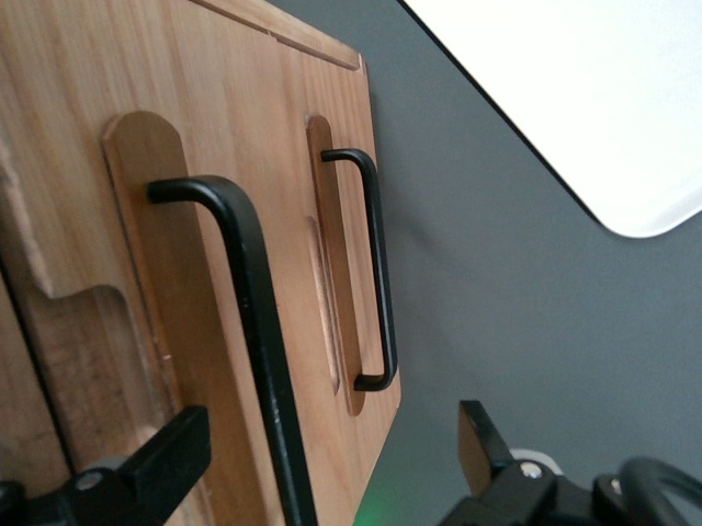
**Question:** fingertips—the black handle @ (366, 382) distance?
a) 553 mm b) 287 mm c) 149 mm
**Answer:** c)

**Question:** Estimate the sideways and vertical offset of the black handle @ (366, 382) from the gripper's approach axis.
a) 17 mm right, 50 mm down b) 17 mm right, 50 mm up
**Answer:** a)

